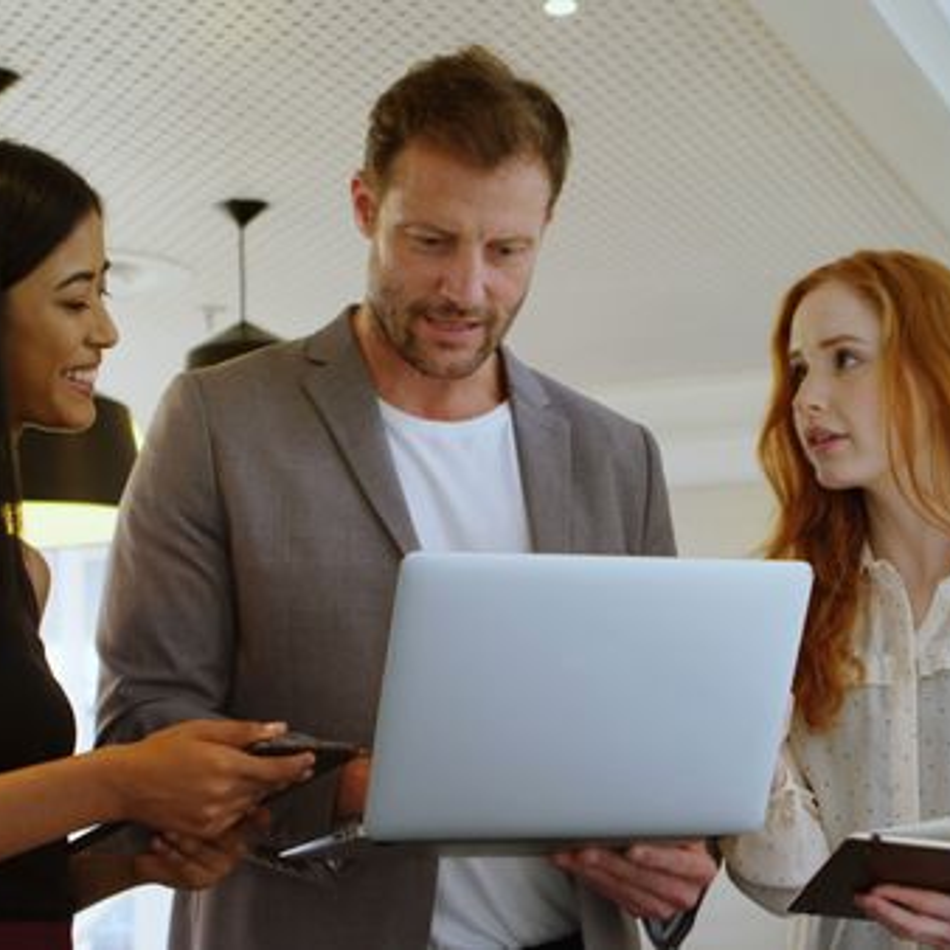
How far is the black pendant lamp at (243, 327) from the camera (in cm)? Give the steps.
Edge pixels: (260, 197), (226, 362)
Actual size: about 35.0 cm
Apparent size = sqrt((260 - 226)^2 + (362 - 197)^2) = 168 px
Focal length: about 2110 px
Depth = focal length * actual size / apparent size = 2110 * 35.0 / 168 = 439.6 cm
